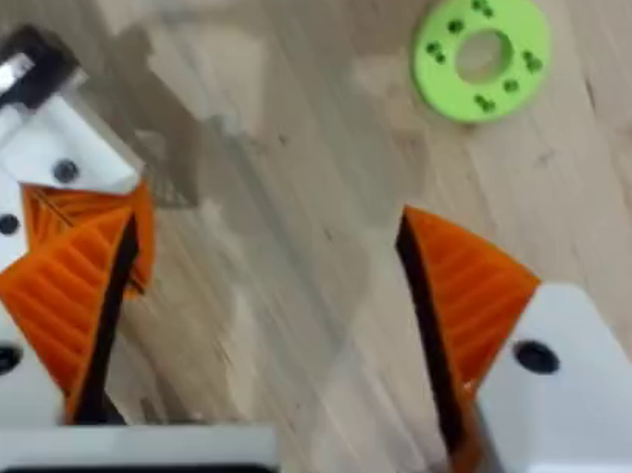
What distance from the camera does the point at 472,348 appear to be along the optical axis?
133 millimetres

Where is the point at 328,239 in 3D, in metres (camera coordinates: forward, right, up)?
(0.451, 0.009, -0.002)

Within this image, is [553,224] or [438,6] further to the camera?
[553,224]

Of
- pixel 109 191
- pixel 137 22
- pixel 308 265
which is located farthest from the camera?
pixel 308 265

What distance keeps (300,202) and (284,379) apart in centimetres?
16.3

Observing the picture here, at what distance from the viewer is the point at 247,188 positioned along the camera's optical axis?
1.409ft

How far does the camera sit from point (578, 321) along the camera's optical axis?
136 mm

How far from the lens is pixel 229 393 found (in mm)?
500

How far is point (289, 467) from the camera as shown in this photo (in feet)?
1.762

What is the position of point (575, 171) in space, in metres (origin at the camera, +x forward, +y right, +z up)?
(0.445, 0.191, 0.049)

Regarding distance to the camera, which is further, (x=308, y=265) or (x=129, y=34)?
(x=308, y=265)

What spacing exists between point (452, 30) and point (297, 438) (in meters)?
0.366

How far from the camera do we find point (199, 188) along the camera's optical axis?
1.400ft

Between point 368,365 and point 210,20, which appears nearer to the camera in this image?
point 210,20

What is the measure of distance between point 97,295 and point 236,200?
29.6 centimetres

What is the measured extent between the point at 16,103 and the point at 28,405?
0.158 metres

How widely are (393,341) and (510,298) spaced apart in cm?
35.4

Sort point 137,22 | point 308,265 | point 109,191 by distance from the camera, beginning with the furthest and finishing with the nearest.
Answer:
1. point 308,265
2. point 137,22
3. point 109,191

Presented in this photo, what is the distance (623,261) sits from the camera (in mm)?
477

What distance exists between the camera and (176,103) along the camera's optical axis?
0.401 m

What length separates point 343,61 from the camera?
15.70 inches

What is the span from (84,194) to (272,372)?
292 millimetres

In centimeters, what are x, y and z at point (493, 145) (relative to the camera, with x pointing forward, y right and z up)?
(43.2, 12.9, 6.8)
